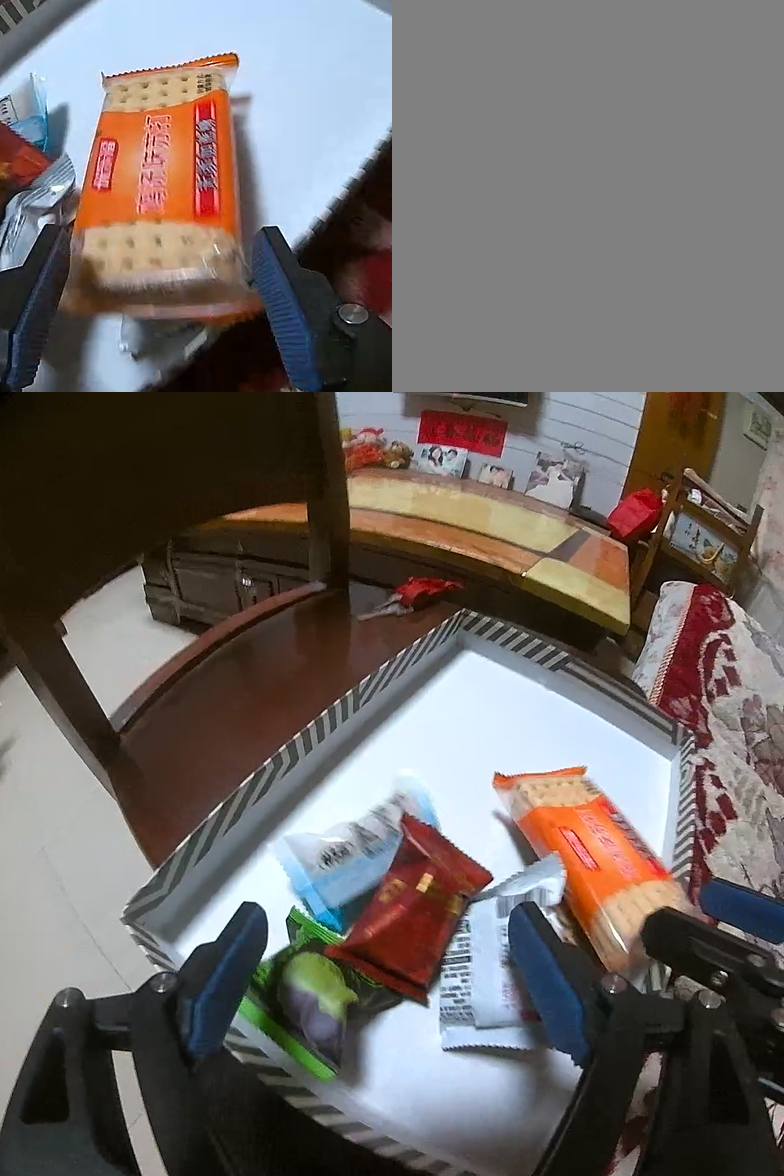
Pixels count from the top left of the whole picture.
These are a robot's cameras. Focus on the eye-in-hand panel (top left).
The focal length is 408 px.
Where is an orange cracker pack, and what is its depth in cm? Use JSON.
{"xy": [165, 183], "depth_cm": 14.6}
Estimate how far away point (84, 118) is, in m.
0.23
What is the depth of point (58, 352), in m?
0.17
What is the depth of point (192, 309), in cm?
12.1
